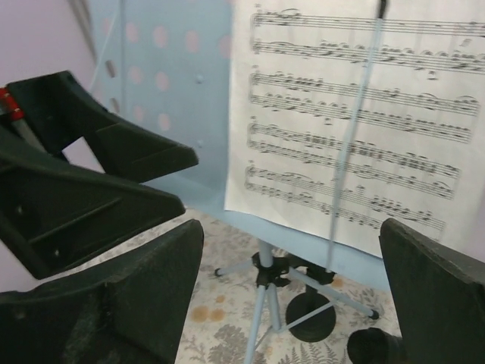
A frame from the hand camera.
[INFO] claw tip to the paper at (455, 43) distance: 15.4 centimetres
